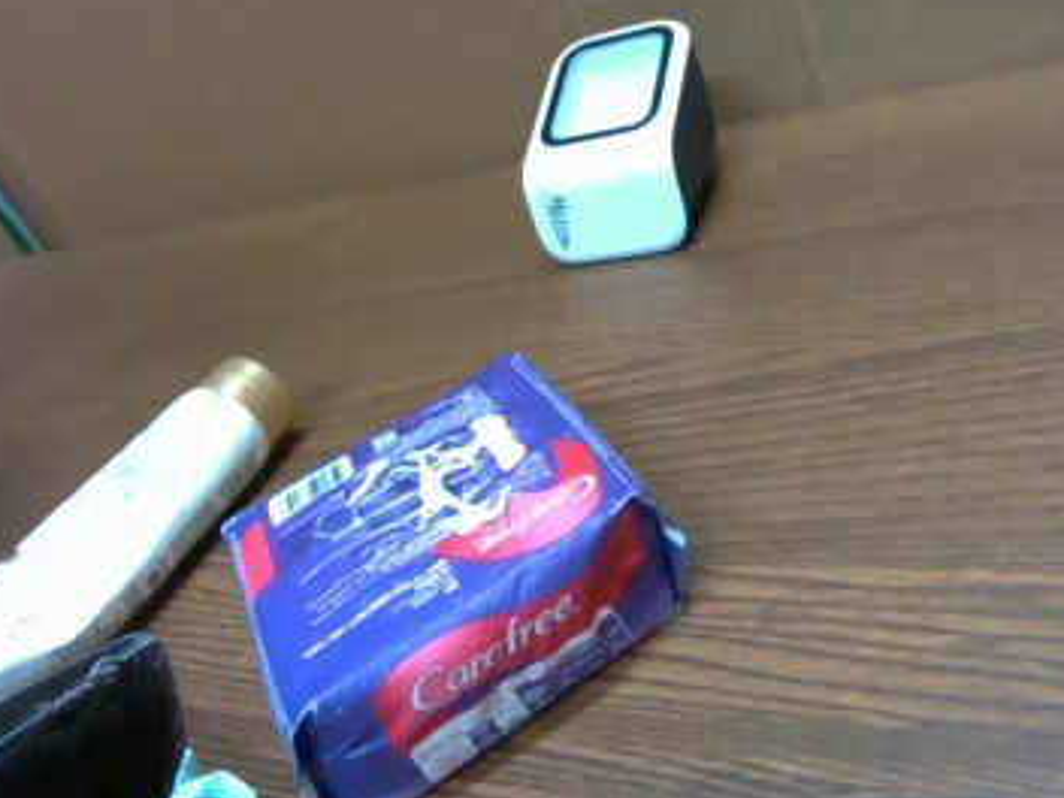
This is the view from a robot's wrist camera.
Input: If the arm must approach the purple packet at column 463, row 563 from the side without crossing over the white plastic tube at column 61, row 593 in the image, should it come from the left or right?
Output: right
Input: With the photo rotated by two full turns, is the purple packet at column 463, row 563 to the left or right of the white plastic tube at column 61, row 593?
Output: right
